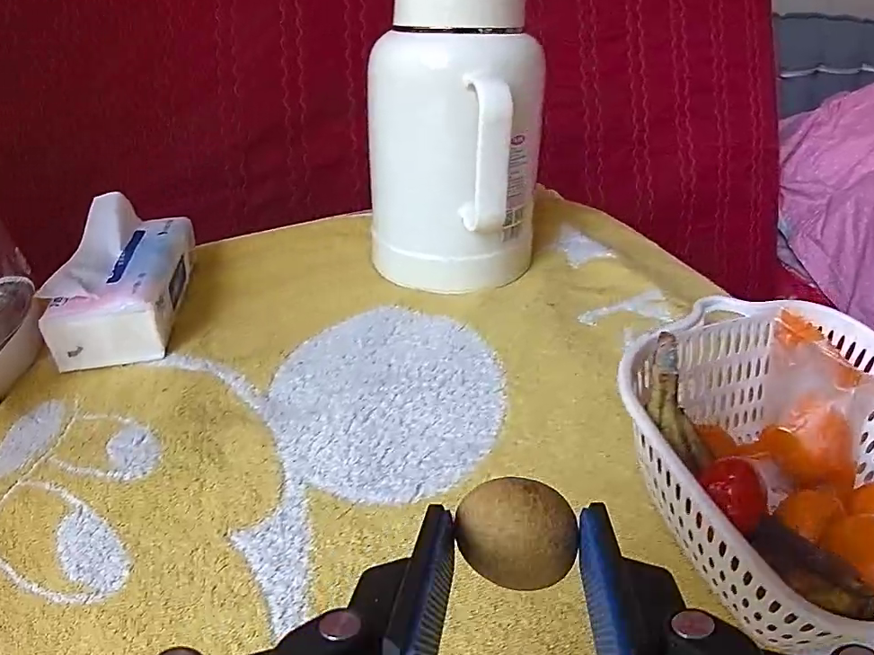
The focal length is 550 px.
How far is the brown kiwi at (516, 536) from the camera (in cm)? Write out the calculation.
Real size ≈ 2.6 cm
Endpoints: (516, 477), (516, 590)
Apparent size = 590 − 477 = 113 px
Depth = focal length × real size / apparent size = 550 × 2.6 / 113 = 12.7 cm
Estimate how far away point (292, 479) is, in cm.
24.7
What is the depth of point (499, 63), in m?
0.30
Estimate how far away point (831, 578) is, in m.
0.15
